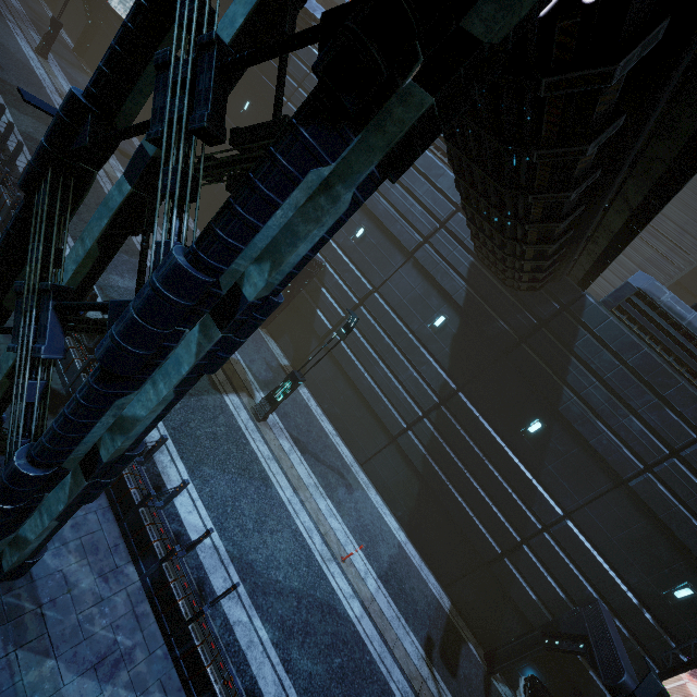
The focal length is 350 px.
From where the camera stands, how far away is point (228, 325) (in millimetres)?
3756

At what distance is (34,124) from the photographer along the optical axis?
1603 centimetres

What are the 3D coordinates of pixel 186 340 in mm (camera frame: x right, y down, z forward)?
(-1851, -93, 3988)

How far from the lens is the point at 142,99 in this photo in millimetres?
3930

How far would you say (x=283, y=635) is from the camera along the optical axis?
27.6ft

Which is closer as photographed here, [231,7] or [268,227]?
[268,227]

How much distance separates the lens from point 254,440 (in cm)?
1240

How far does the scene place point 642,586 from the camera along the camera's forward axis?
12.1m

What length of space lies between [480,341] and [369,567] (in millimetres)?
9709

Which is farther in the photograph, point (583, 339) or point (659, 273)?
point (659, 273)

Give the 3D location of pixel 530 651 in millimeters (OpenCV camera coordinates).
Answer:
(6568, 10920, 12547)

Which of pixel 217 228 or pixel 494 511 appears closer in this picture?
pixel 217 228

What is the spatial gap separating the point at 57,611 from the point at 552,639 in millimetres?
14955

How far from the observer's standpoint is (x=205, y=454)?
34.1 ft

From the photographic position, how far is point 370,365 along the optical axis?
16531 millimetres

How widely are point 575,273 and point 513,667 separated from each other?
50.3 feet

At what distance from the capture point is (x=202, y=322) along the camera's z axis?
392 cm

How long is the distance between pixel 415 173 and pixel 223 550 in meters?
16.4

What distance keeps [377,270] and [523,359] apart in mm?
7617

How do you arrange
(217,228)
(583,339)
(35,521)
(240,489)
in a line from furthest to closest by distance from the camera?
1. (583,339)
2. (240,489)
3. (35,521)
4. (217,228)

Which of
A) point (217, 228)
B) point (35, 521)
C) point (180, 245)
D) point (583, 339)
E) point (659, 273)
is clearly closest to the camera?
point (217, 228)

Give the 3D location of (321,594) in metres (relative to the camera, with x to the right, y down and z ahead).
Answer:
(-0.77, 7.09, 10.05)

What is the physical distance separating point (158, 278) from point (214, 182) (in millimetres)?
2288
